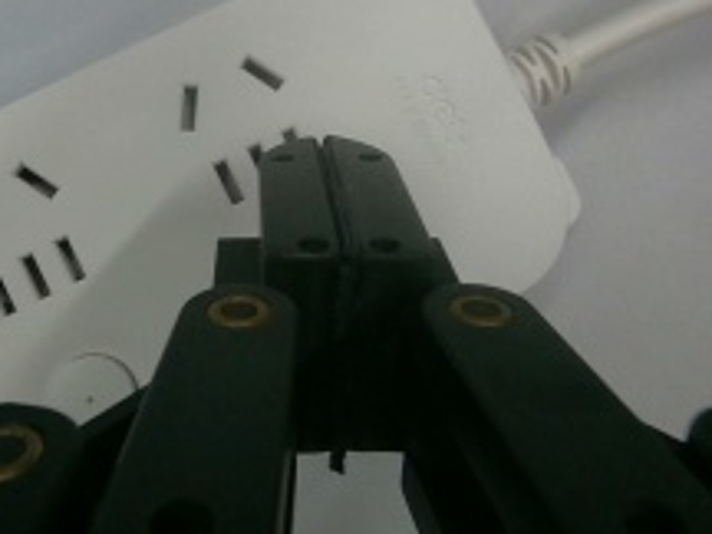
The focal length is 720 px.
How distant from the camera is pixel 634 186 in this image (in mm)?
164

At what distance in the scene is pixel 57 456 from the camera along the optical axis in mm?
59

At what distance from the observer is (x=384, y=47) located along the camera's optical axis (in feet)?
0.406

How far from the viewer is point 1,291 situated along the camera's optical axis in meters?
0.113

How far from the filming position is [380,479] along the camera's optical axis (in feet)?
0.505

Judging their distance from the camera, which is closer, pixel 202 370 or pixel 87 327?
pixel 202 370

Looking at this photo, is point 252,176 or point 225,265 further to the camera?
point 252,176

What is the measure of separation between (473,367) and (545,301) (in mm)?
94

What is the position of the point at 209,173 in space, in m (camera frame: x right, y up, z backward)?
(-0.025, 0.016, -0.119)

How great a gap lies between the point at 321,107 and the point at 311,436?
0.059m

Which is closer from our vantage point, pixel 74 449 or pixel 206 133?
pixel 74 449

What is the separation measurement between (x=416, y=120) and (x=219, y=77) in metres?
0.035

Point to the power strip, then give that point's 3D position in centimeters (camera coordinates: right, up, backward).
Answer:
(67, 166), at (-4.9, 1.7, -11.5)

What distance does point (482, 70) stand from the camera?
0.414ft

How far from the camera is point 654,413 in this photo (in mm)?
164

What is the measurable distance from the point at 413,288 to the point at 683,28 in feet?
0.388

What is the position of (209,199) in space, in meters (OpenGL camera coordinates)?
(-0.025, 0.011, -0.119)

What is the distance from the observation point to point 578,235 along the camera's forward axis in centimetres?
16.2
